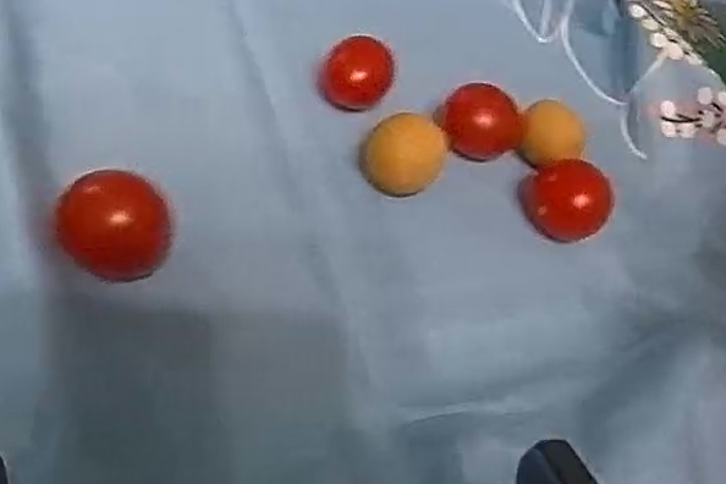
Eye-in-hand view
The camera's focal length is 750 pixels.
Pulling a string tight with the yellow fruit at <402, 154> as the anchor and the red tomato at <110, 220> as the far end, which way does it stretch in the image, right or left? left
Quick one: tapping the red tomato at <110, 220> to move it nearer the yellow fruit at <402, 154>. right or left side, as seen in the image? left
